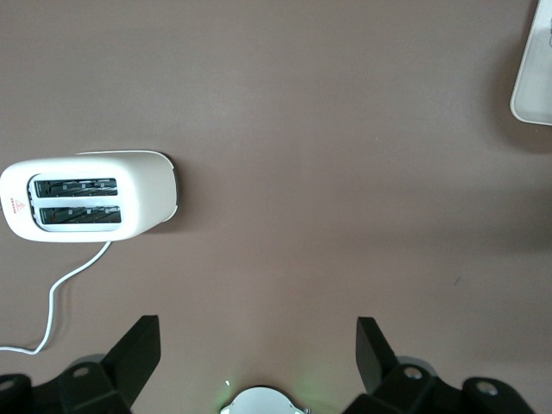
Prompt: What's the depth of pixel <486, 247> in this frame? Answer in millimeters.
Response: 622 millimeters from the camera.

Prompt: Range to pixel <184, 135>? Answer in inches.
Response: That's 24.4 inches.

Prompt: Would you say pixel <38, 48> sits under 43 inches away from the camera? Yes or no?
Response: yes

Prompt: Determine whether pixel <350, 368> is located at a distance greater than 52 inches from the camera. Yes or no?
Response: no

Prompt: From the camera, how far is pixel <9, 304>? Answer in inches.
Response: I'd estimate 28.3 inches.

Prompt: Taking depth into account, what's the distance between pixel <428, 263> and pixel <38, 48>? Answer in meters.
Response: roughly 0.826 meters

